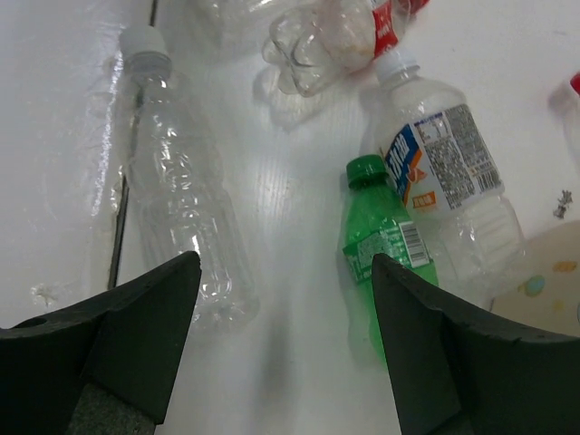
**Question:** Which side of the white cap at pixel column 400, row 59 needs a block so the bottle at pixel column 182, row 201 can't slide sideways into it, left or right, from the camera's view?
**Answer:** left

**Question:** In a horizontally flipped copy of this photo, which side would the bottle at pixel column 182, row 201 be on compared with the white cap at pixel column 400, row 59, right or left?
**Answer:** right

